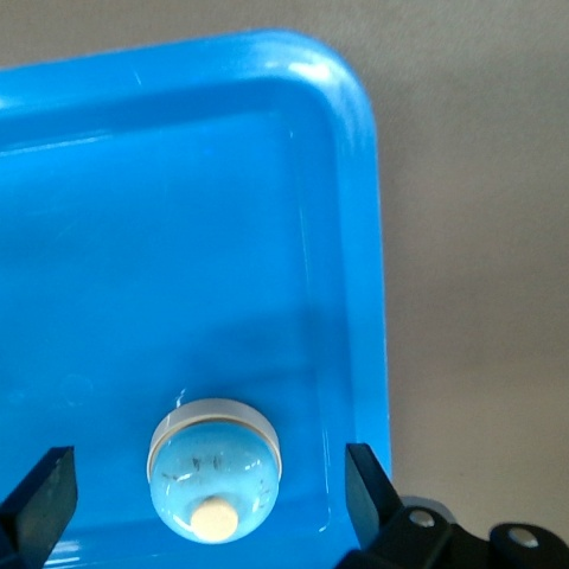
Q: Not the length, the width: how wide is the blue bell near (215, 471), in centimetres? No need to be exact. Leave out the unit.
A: 6
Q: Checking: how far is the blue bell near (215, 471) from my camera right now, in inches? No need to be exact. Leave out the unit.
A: 7
